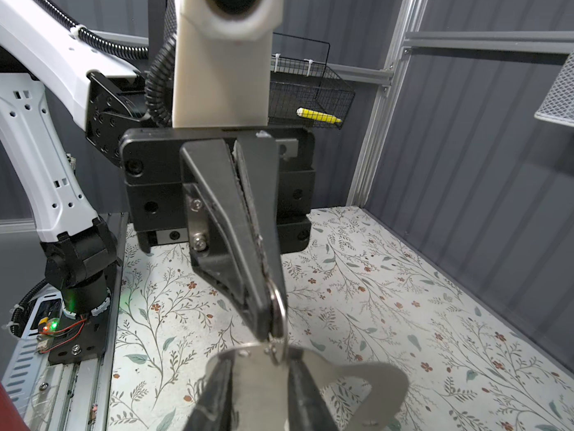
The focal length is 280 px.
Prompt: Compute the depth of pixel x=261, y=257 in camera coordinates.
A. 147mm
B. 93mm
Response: B

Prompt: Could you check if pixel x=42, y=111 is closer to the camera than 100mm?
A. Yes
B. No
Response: B

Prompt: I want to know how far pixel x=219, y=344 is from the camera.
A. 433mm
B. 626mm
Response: A

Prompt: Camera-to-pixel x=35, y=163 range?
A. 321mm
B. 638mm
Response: A

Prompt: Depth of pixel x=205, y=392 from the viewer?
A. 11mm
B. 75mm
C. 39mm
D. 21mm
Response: B

